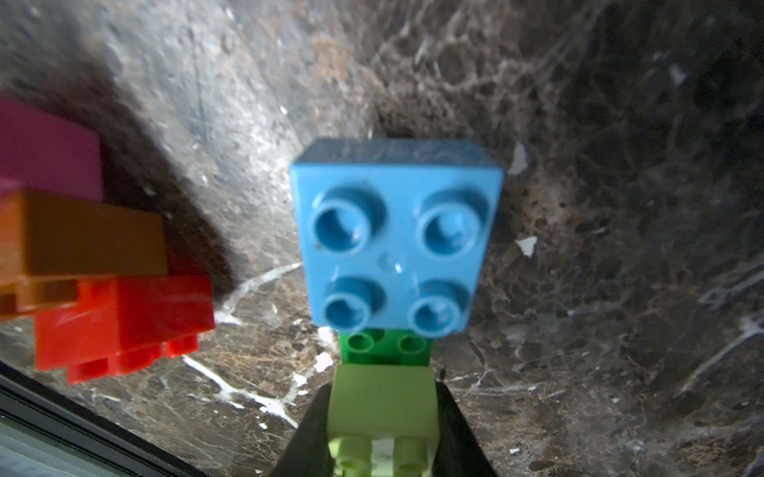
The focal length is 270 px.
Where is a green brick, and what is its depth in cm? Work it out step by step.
Location: (383, 431)
Endpoints: (327, 420), (438, 420)
Span in the image = 438 - 327 = 111 px
Real span: about 3.1 cm
Distance from the camera = focal length * real span / span in the image = 270 * 3.1 / 111 = 7.5 cm
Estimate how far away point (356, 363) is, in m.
0.087
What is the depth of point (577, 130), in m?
0.071
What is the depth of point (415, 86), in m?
0.067
